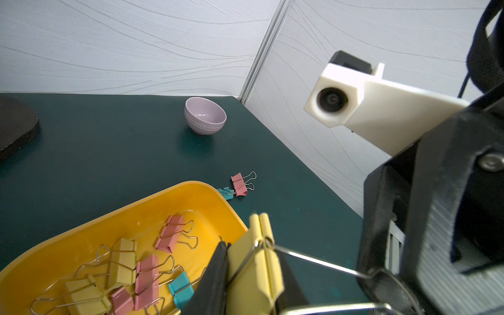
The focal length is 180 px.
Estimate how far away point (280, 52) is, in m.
0.683
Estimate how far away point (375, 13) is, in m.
0.493
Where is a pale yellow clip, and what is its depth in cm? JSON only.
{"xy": [254, 290], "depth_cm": 6.2}
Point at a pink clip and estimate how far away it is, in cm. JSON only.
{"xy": [121, 298], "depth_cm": 20.1}
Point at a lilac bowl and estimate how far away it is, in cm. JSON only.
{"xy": [197, 107], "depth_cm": 49.7}
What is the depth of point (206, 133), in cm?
46.9
